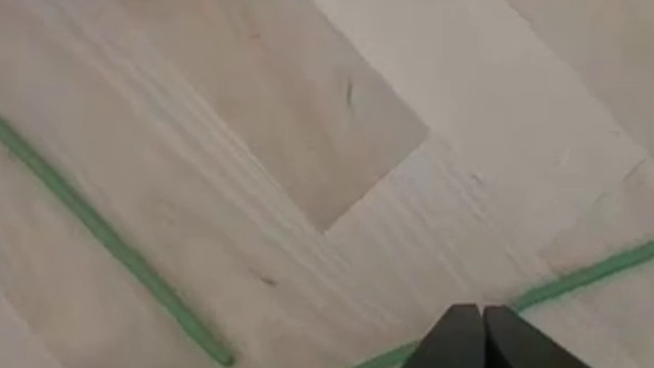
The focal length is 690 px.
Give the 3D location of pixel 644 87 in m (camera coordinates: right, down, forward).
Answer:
(0.101, -0.031, 0.208)

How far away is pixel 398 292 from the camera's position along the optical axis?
21.6 centimetres

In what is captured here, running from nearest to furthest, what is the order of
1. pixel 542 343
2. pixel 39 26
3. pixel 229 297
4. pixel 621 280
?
pixel 542 343 → pixel 621 280 → pixel 229 297 → pixel 39 26

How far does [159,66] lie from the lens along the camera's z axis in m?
0.238

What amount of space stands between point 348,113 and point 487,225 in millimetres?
58

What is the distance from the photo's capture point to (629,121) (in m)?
0.208

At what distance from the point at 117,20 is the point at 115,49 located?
1.0 centimetres

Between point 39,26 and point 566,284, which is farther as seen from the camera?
point 39,26

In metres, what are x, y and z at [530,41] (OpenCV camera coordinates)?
(0.066, -0.046, 0.216)

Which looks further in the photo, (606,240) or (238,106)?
(238,106)

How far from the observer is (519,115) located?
0.214 metres

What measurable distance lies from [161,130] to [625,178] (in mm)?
151

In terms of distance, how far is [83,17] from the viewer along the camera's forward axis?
0.800 feet

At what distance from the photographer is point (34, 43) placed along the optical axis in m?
0.246

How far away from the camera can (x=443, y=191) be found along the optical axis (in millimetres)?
217

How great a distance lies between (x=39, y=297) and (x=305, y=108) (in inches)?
4.23

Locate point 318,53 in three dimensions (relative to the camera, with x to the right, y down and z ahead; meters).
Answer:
(-0.002, -0.042, 0.228)

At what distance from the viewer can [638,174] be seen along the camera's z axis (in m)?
0.206

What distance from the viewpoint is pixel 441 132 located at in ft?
0.716

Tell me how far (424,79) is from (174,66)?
0.083 m

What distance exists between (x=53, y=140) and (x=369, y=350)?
4.94 inches

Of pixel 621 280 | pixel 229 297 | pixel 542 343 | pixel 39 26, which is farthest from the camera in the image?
pixel 39 26
